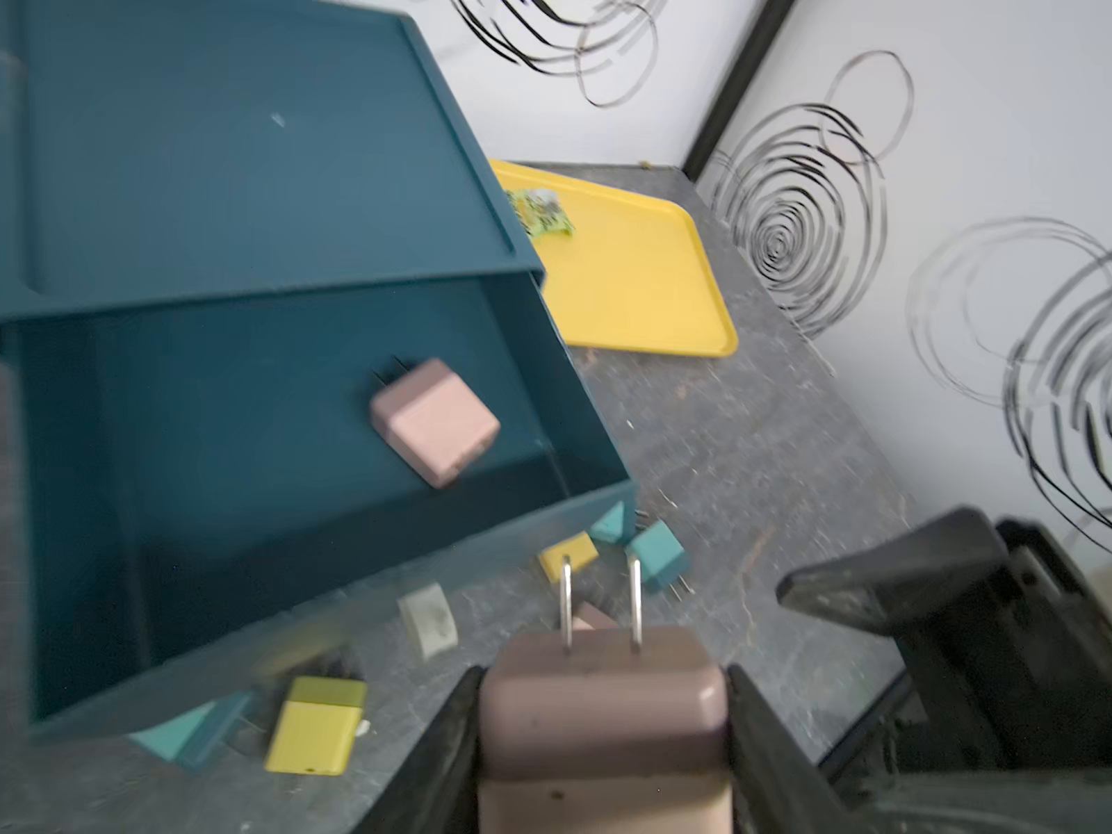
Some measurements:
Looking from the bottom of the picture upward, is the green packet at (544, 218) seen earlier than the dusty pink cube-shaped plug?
No
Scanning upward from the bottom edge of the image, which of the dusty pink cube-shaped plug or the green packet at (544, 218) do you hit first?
The dusty pink cube-shaped plug
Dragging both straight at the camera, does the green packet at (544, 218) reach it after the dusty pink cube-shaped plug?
Yes
